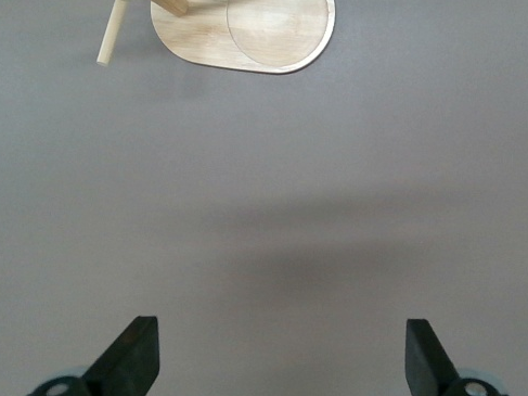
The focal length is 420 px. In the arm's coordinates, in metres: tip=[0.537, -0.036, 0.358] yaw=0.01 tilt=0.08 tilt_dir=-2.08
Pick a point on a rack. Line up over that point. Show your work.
Rack: pixel (245, 12)
Spot straight below the gripper: (313, 170)
Offset right in the image ≈ -0.077 m
Offset up in the image ≈ 0.191 m
Image right, in the arm's axes = (cos(yaw), sin(yaw)) = (cos(0.01), sin(0.01)) = (1.000, 0.010)
Image up, in the arm's axes = (-sin(yaw), cos(yaw)) = (-0.010, 1.000)
Move = offset right × image right + offset up × image up = -0.077 × (1.000, 0.010) + 0.191 × (-0.010, 1.000) = (-0.079, 0.190) m
New position = tip + move = (0.537, -0.036) + (-0.079, 0.190) = (0.458, 0.154) m
Distance to move = √((-0.079)² + 0.190²) = 0.206 m
Lined up already (within 0.02 m)? 0.206 ≥ 0.02, so no
